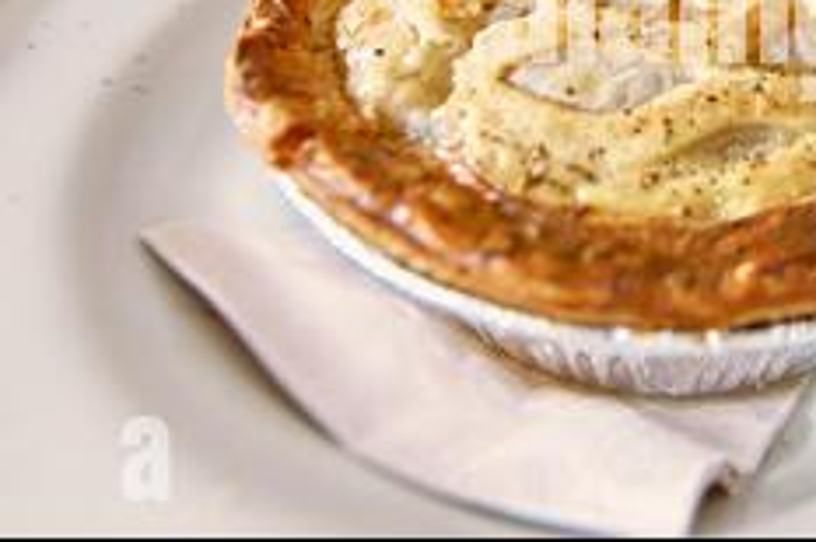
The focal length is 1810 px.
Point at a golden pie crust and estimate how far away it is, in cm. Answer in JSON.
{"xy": [663, 103], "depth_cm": 30.8}
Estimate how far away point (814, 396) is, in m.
0.296
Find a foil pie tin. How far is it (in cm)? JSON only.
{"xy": [677, 351], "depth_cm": 27.4}
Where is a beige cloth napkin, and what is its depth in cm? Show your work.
Pixel: (464, 393)
Endpoints: (148, 239), (730, 484)
Size in pixels = sqrt((730 - 148)^2 + (484 - 239)^2) = 631 px
True size ≈ 9.7 cm
Distance = focal length * true size / size in pixels = 1810 * 9.7 / 631 = 27.8 cm
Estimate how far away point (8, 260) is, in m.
0.283
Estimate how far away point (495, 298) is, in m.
0.277
